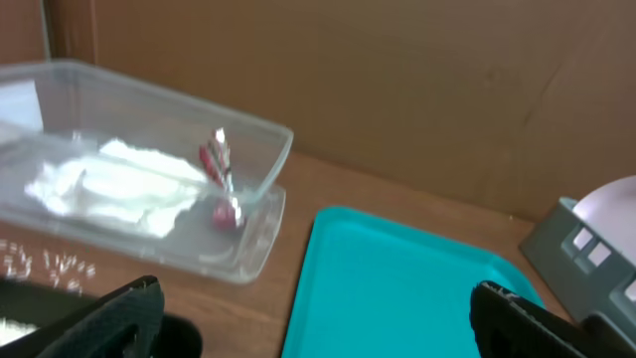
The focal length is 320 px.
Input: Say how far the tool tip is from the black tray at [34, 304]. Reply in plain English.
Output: About 24.1 centimeters from the black tray.
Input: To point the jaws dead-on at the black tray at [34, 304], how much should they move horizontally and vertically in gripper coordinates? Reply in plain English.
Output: Move the gripper 19.8 centimeters to the left and 10.3 centimeters down.
